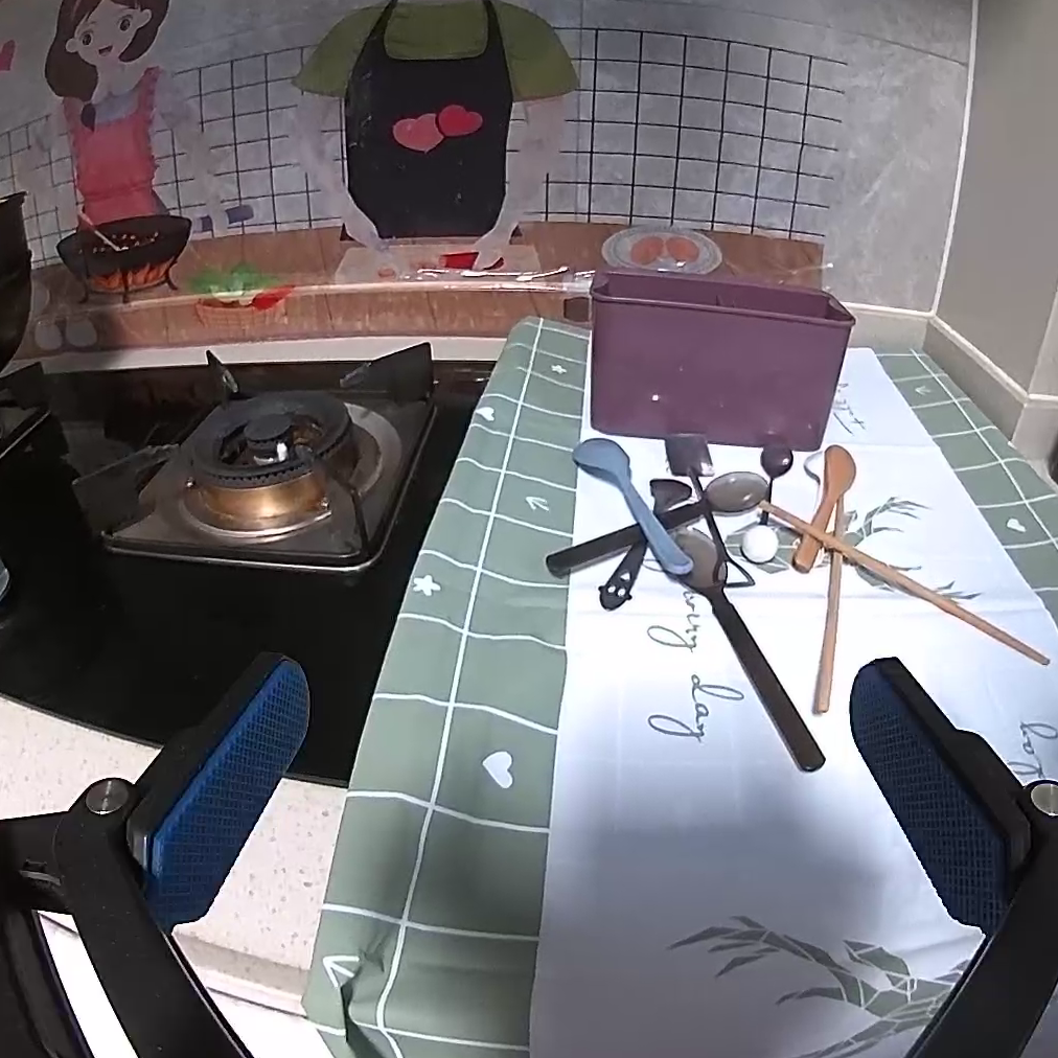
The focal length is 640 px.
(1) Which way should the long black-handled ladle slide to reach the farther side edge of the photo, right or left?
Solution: left
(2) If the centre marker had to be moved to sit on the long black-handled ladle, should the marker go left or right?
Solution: right
